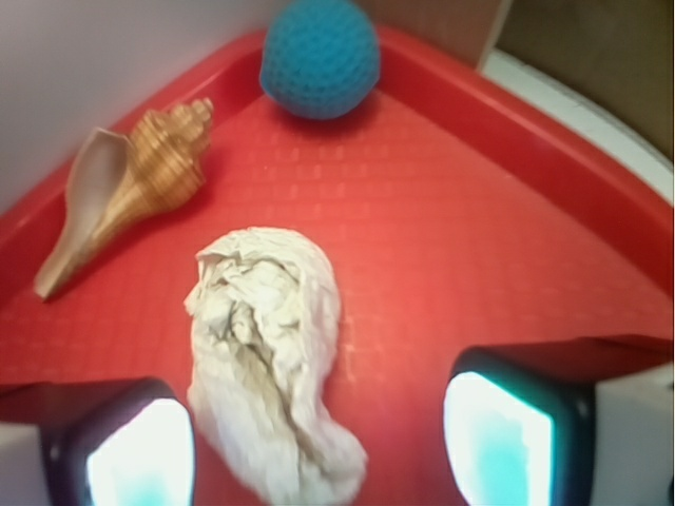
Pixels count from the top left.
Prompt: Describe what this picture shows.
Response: A red tray holds a brown spiral seashell, a blue ball and a crumpled whitish piece of paper or cloth, with two glowing gripper fingers at the bottom of the view.

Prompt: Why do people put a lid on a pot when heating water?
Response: A lid keeps the heat in, so the water boils faster.

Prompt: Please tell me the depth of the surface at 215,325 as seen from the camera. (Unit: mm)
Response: 82 mm

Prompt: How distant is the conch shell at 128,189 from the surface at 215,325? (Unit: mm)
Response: 57 mm

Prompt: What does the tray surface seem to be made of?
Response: It seems to be made of plastic.

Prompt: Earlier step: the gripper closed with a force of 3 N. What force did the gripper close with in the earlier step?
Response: It closed with a force of 3 N.

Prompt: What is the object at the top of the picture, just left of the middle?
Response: A blue textured ball

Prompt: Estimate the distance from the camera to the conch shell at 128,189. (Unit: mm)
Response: 106 mm

